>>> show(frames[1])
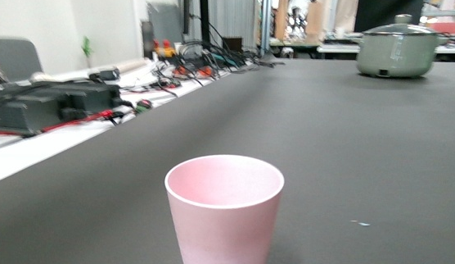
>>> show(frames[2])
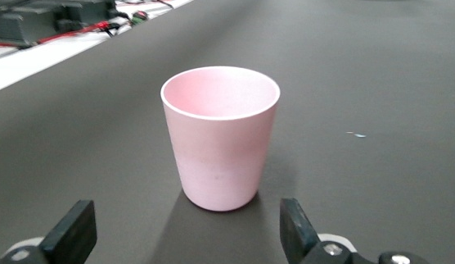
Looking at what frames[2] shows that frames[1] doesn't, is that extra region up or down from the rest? down
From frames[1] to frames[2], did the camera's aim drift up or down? down
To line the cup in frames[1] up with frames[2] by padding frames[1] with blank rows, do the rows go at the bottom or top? bottom
